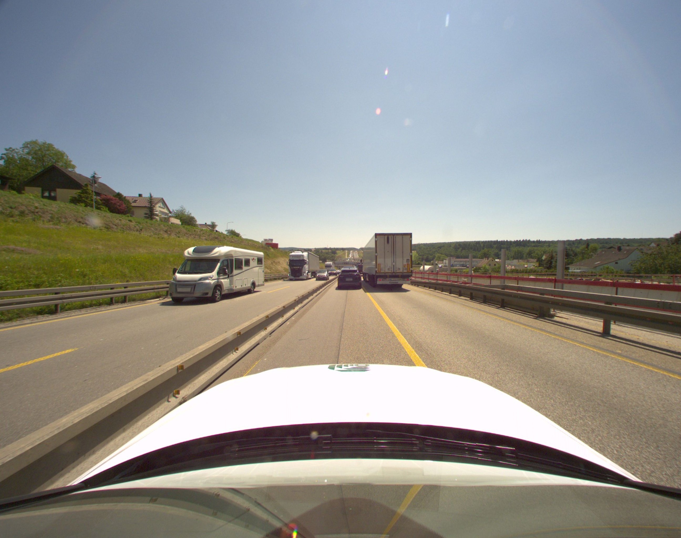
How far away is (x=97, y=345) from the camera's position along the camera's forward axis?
16.9ft

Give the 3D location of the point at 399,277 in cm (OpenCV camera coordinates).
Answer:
(402, 70, 1880)

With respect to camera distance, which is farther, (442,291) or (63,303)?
(442,291)

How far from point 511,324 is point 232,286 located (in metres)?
12.4

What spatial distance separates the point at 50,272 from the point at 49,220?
26.4m

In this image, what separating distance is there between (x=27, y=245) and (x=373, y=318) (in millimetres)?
27561

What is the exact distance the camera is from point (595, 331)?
5926mm

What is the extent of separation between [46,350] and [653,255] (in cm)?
8404

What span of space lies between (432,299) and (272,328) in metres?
8.44

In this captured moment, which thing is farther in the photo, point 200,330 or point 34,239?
point 34,239

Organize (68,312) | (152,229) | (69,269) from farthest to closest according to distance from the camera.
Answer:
(152,229) > (69,269) > (68,312)

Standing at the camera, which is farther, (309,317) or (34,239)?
(34,239)

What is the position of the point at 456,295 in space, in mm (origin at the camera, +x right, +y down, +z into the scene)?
(6167, 1509, 14086)

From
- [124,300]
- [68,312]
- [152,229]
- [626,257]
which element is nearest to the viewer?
[68,312]

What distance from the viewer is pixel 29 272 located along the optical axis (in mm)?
11810

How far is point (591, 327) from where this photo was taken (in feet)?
20.8

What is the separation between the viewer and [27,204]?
29.2 m

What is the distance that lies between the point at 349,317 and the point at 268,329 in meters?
2.79

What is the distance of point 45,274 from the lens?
12162mm

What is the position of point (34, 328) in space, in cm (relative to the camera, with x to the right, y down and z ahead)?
(-820, 160, 672)

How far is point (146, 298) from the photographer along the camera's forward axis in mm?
13199

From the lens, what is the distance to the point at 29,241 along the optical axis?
20233mm

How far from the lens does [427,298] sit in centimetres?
1258
